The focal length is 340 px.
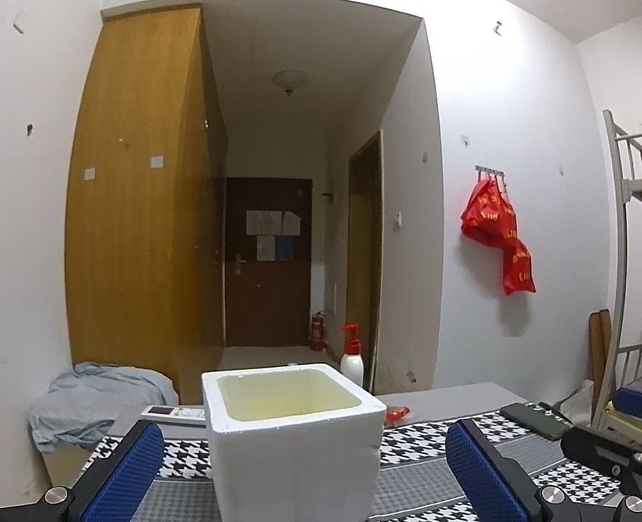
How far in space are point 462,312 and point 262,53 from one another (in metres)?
2.185

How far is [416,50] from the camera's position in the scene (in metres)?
1.774

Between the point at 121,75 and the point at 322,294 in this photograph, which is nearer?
the point at 121,75

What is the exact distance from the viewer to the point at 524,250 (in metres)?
1.605

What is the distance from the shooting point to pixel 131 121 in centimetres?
141.1

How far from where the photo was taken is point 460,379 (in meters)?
1.622

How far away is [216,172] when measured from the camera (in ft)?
10.182

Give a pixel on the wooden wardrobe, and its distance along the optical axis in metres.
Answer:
[134, 185], 1.420 metres

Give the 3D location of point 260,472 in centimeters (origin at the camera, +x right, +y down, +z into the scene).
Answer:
(-5.5, 19.5, 27.0)

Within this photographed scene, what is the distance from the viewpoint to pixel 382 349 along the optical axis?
2.293 m

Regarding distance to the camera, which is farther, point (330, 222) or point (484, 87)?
point (330, 222)

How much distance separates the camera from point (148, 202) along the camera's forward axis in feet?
4.705

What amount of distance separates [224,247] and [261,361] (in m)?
1.438

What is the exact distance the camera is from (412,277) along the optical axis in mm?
1914

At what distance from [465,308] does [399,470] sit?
1335mm

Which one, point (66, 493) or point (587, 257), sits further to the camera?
point (587, 257)

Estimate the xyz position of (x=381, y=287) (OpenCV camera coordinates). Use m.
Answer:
(0.429, 0.184, 2.388)

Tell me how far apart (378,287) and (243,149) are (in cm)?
262.4
